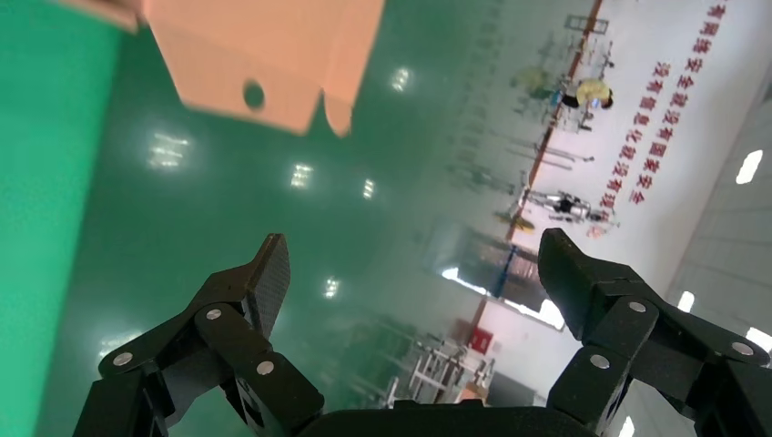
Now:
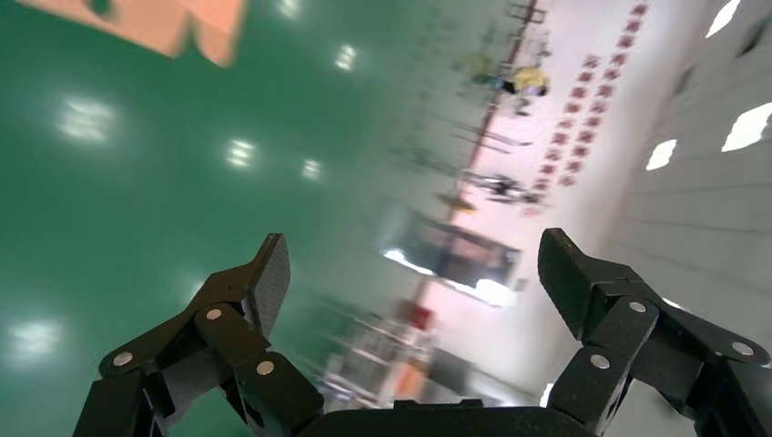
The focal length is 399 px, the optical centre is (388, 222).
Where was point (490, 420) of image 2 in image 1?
on the gripper
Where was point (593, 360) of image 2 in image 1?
on the gripper
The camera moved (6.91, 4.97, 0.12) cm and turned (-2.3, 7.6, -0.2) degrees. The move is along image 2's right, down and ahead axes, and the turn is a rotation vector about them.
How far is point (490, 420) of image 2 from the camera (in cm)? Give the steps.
In image 1: it moves with the camera, so can't triangulate
Depth ≈ 6.6 cm
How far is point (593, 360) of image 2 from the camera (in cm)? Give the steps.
In image 1: it moves with the camera, so can't triangulate
Depth ≈ 8.2 cm
